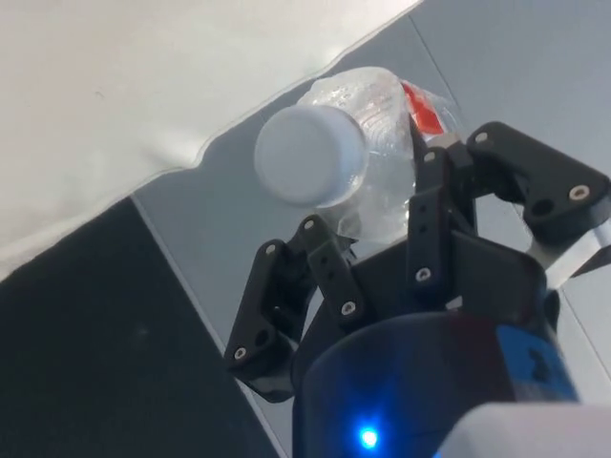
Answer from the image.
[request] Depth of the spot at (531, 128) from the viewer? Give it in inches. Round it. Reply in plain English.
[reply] The distance from the camera to the spot at (531, 128) is 48 inches.
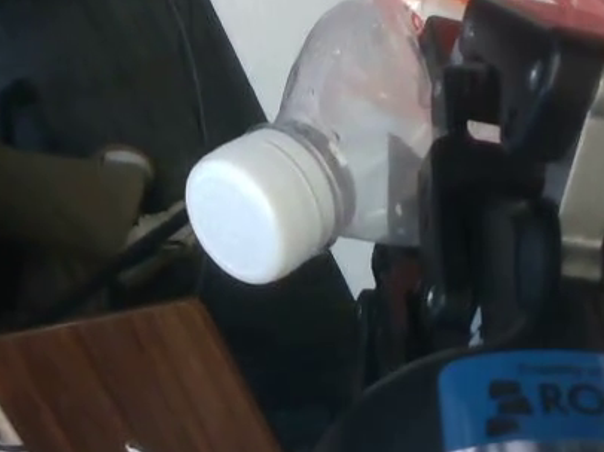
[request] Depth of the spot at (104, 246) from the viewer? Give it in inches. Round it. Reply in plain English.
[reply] The distance from the camera to the spot at (104, 246) is 69 inches.
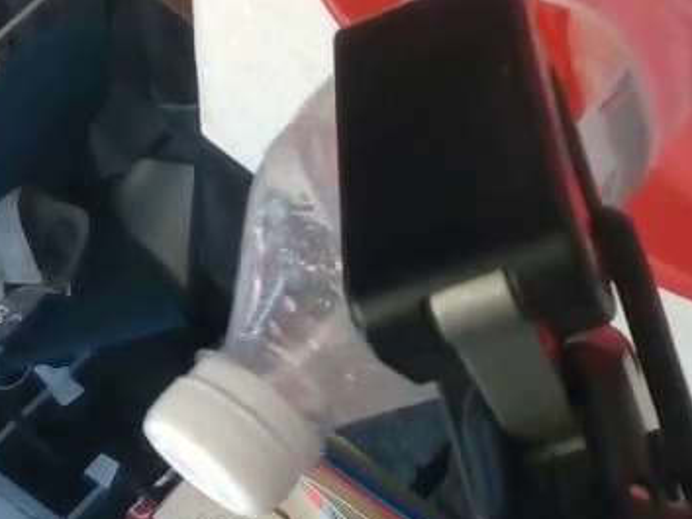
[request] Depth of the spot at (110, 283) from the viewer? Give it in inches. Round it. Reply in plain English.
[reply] The distance from the camera to the spot at (110, 283) is 84 inches.
